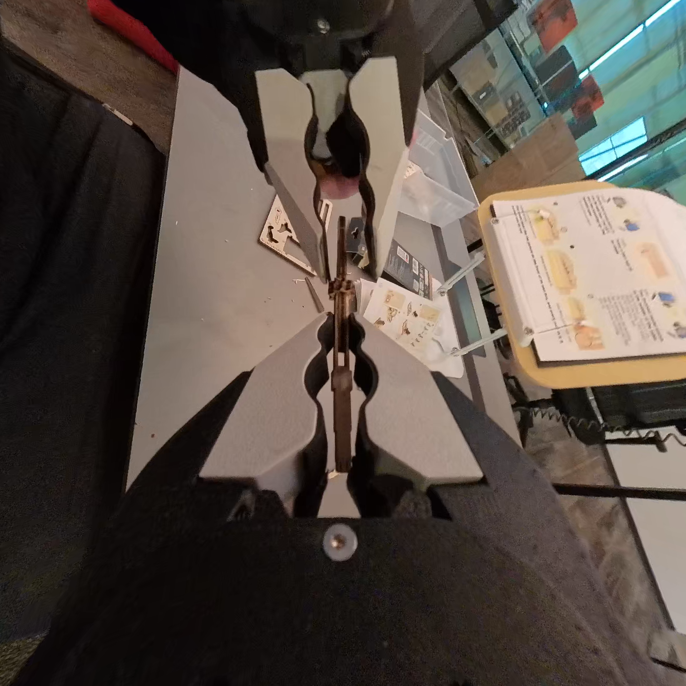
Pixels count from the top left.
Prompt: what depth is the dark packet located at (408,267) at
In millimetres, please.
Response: Somewhere near 540 mm.

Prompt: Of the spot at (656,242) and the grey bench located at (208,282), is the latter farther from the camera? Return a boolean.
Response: False

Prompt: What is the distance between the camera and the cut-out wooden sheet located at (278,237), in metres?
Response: Maybe 0.391 m.

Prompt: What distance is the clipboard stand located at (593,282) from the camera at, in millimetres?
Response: It's 427 mm away.

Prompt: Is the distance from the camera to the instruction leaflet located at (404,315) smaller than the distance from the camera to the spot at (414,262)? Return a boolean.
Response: True

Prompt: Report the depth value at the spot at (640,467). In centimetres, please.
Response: I'd say 321.0 cm.

